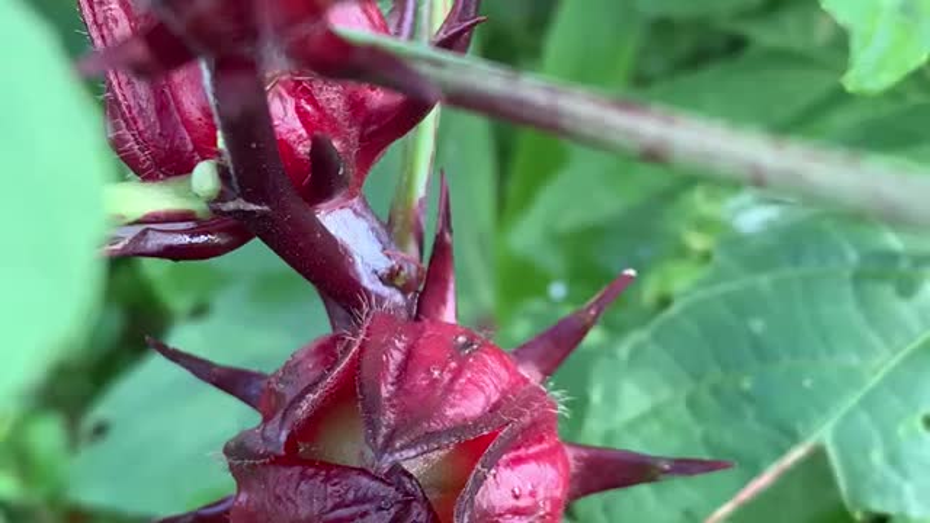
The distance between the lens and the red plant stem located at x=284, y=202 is 17.1 cm.
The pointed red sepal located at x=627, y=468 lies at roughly 19.1 cm from the camera.
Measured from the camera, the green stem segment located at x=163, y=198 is 17.0 cm away.
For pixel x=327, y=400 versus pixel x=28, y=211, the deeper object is pixel x=327, y=400.
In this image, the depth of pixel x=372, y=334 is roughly 17.9 cm.
